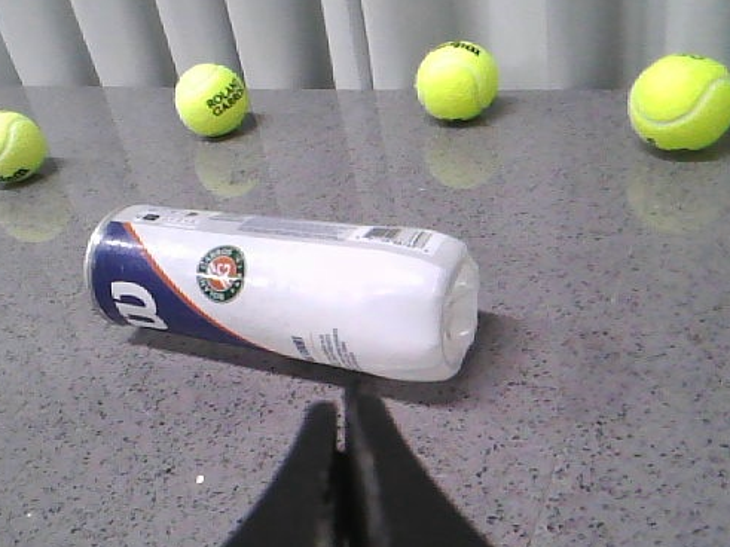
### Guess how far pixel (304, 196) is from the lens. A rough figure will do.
22 in.

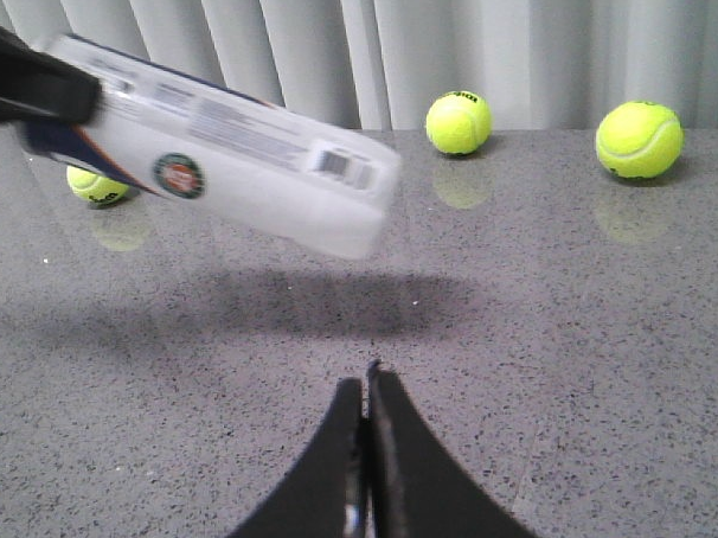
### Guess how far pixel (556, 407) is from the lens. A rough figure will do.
13 in.

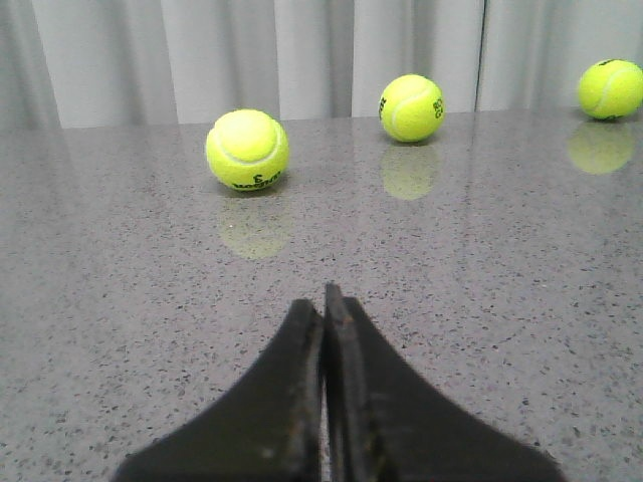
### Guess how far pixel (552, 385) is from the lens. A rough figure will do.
8 in.

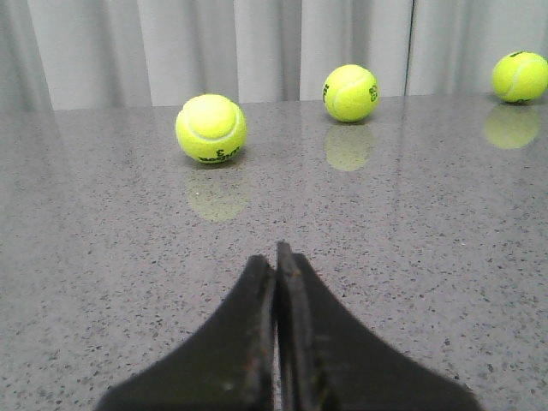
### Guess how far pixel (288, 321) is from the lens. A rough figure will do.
4 in.

